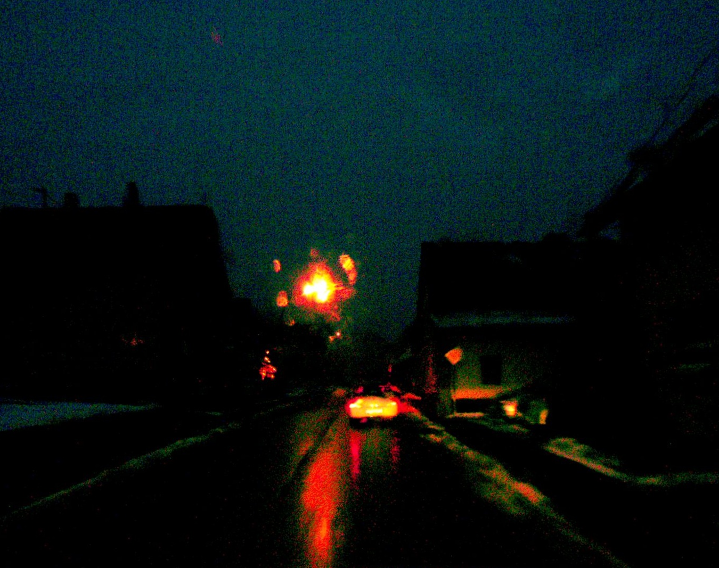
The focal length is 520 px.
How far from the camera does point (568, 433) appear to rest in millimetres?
9918

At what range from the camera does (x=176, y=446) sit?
10727 millimetres

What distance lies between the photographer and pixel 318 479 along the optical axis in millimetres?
7219

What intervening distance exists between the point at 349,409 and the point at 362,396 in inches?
22.8

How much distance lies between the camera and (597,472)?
23.0 feet

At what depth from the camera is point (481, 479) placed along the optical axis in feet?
21.8

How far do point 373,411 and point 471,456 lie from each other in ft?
24.2

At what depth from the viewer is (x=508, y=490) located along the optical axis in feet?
20.7

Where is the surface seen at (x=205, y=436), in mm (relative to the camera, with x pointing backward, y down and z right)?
(-12862, 3823, -3916)

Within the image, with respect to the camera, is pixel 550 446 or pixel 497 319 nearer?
pixel 550 446

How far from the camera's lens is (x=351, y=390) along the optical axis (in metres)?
15.9

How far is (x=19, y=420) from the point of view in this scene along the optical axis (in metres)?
10.2

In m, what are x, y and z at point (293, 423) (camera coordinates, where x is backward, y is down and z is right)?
(-17.12, 4.67, -2.22)

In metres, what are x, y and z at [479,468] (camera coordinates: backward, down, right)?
(-7.70, 2.84, 1.90)

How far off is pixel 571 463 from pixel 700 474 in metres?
1.88

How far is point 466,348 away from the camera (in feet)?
61.8

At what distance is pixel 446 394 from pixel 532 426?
204 inches

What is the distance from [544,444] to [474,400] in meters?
8.62

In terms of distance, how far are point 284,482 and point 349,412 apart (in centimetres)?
864
